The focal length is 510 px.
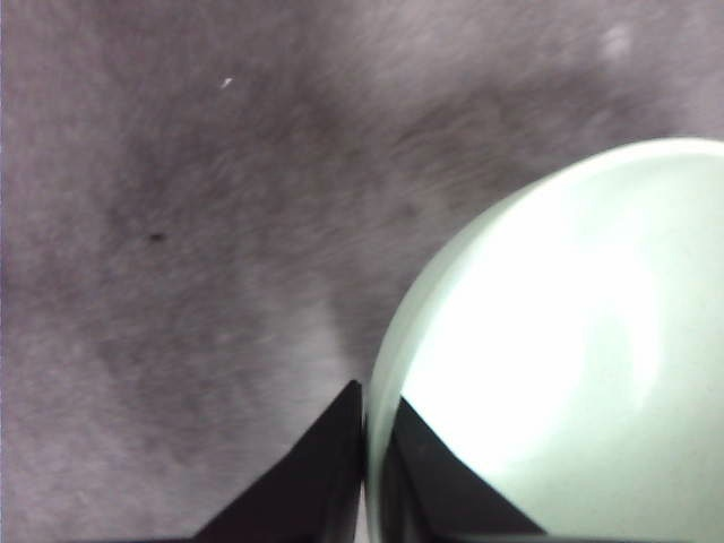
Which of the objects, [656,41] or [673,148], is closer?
[673,148]

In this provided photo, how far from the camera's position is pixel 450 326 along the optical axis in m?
0.14

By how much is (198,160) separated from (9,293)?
63 millimetres

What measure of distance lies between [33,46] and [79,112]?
0.02 meters

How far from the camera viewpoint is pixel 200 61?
0.14 metres

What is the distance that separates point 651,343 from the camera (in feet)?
0.53

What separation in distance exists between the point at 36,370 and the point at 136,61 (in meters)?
0.09

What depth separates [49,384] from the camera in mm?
147

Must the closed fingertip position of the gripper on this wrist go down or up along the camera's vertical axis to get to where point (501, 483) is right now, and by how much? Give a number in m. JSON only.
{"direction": "down", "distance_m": 0.032}

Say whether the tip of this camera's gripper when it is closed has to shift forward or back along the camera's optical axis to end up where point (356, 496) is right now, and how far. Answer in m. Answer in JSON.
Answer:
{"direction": "back", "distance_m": 0.019}

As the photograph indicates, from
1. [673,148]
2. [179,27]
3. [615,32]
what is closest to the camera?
[673,148]

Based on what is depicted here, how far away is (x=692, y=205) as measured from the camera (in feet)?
0.45

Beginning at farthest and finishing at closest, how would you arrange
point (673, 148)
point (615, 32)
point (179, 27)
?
point (615, 32), point (179, 27), point (673, 148)

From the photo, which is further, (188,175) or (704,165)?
(188,175)

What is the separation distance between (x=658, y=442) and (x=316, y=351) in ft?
0.36

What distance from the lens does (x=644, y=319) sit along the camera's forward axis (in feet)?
0.52

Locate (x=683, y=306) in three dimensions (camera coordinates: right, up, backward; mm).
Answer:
(94, -10, -155)

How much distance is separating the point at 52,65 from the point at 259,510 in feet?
0.42

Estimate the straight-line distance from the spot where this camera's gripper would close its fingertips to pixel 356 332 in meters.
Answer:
0.04

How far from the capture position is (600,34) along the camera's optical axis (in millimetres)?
161

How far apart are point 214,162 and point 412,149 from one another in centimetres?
5.8

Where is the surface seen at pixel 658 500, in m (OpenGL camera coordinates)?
(0.086, -0.068, -0.154)

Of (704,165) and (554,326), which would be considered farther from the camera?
(554,326)

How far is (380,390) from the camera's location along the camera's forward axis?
0.10 meters

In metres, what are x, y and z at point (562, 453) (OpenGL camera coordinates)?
(0.058, -0.055, -0.157)

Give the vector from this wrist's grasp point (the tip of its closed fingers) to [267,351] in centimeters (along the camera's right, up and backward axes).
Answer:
(-3.2, 0.6, -3.3)

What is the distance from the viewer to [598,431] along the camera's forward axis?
0.526ft
